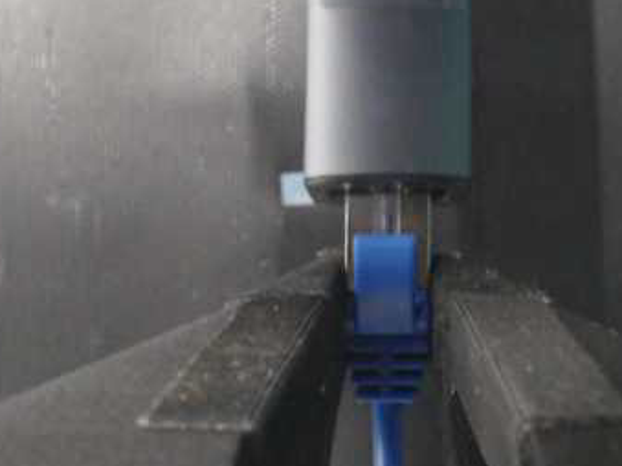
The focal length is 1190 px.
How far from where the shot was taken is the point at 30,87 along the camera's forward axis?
24.1cm

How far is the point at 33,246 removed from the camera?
0.772ft

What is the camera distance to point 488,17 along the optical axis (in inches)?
9.08

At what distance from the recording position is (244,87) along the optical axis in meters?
0.235

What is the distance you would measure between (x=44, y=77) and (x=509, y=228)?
9.7 cm

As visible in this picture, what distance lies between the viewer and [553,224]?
0.730 ft

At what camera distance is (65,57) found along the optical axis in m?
0.241

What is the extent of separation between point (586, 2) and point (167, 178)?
0.289ft

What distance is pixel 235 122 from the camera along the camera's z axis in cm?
23.4

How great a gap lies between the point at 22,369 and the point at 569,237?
107 mm

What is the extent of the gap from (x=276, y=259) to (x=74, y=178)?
0.044 m

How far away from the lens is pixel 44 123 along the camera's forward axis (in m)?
0.239

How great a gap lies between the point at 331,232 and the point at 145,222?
3.6 cm

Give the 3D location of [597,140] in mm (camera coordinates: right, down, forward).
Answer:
(54, -18, 224)

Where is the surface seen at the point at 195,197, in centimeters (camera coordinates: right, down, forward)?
(-2.2, -0.7, 23.2)

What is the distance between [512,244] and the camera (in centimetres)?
22.3

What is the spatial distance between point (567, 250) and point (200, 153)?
0.073 m

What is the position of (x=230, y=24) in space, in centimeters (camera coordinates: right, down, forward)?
(-1.6, -4.1, 23.7)
